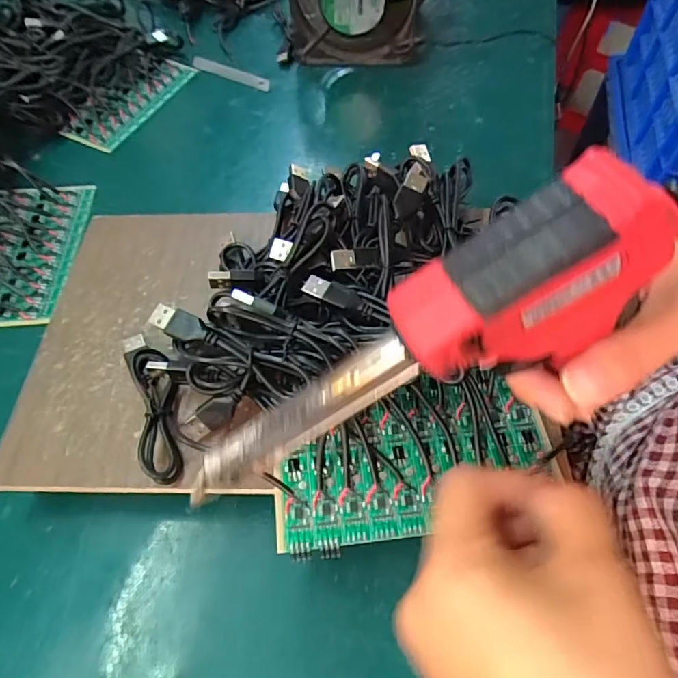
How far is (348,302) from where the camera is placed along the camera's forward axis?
0.27 m

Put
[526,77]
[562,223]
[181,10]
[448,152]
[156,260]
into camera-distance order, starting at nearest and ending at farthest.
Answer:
[562,223] → [156,260] → [448,152] → [526,77] → [181,10]

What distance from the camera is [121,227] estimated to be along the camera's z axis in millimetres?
363

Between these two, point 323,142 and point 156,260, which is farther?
point 323,142

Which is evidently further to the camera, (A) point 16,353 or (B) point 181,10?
(B) point 181,10

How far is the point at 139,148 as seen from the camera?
1.507ft

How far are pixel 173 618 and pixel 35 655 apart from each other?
0.227 ft

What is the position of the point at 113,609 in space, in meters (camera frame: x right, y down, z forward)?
(-0.115, 0.138, 0.263)

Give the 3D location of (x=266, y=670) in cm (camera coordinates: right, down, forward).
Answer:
(-3.5, 15.8, 24.6)

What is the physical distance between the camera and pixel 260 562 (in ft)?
0.88

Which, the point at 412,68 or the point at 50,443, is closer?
the point at 50,443

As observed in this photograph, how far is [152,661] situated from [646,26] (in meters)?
1.24

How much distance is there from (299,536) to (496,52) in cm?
51.3

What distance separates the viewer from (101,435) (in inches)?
11.00

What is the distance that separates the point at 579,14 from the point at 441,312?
0.92m

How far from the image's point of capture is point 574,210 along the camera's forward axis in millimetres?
146

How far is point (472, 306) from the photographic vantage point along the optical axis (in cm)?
15.2

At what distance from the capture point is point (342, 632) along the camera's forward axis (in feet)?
0.83

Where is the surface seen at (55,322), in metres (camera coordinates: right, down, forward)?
(-0.177, -0.010, 0.322)

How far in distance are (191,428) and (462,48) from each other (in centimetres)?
47.8

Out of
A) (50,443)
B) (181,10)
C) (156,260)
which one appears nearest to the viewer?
(50,443)

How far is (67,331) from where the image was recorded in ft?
1.05

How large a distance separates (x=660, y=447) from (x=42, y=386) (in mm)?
340
